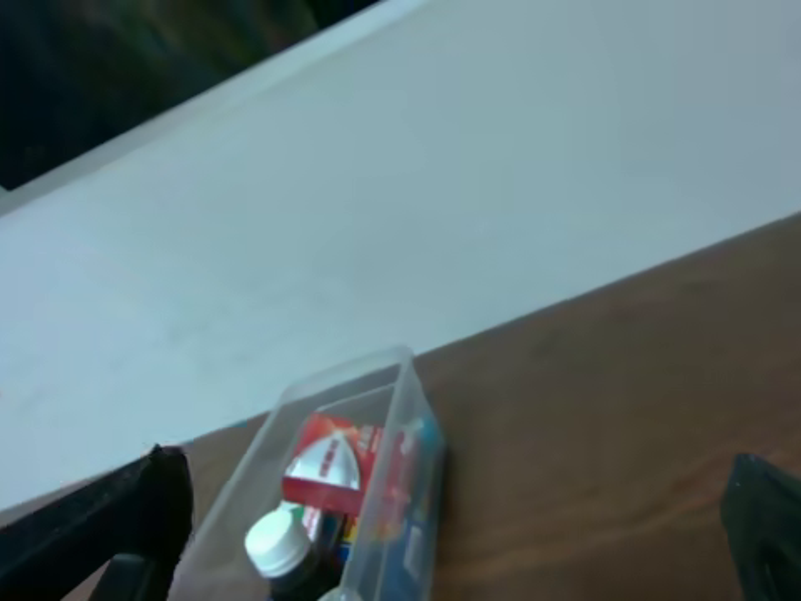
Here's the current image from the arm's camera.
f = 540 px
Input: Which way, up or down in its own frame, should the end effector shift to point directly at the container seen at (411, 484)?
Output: Down.
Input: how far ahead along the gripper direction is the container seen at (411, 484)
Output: About 23.1 centimeters.
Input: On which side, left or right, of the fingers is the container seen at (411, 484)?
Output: Left.
